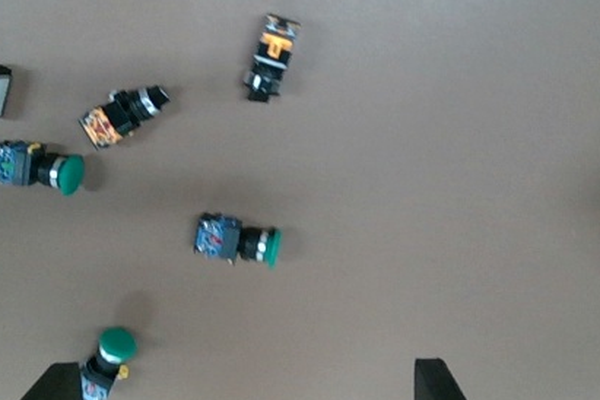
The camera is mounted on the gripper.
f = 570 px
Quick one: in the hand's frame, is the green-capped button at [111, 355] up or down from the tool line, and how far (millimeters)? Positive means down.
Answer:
171
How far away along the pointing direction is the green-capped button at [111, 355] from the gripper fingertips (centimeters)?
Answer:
37.1
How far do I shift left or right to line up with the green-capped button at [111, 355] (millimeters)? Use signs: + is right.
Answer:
-157
